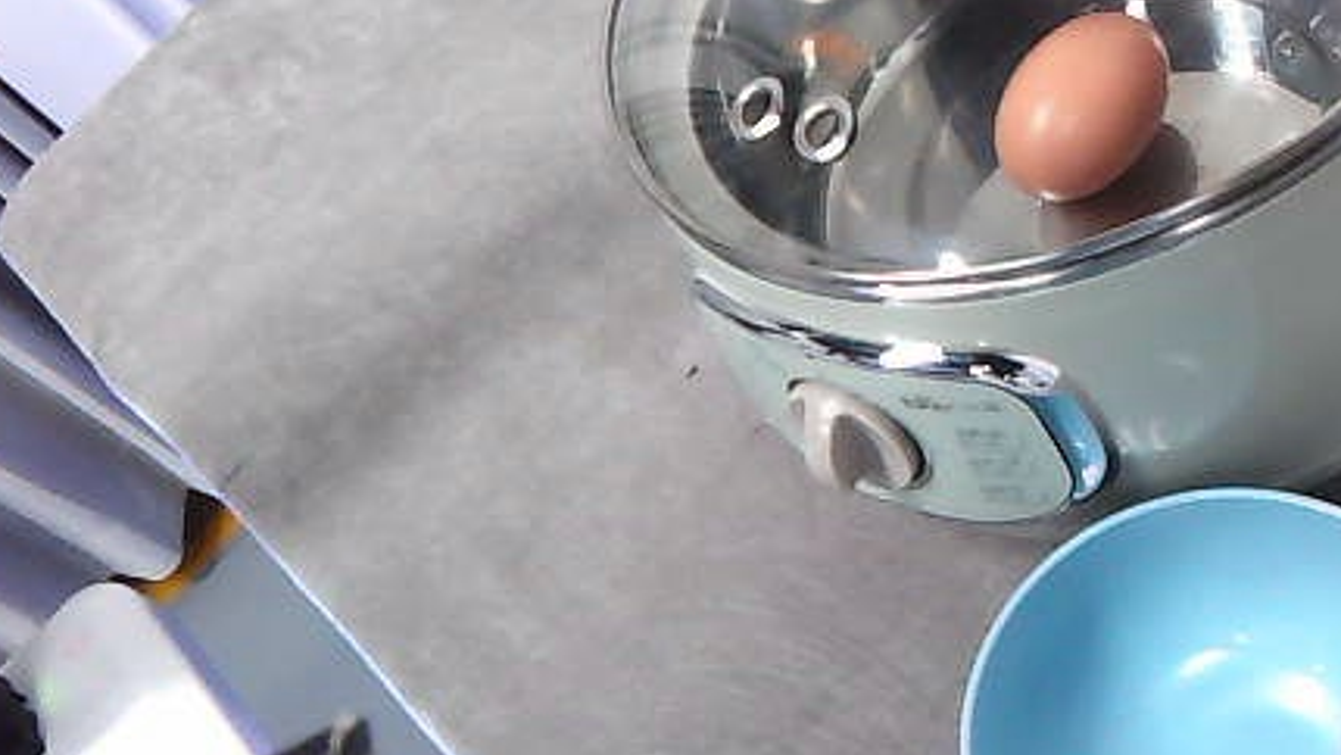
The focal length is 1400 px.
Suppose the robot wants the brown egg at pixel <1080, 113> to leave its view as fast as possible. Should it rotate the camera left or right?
Left

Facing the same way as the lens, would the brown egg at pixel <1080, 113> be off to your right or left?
Right

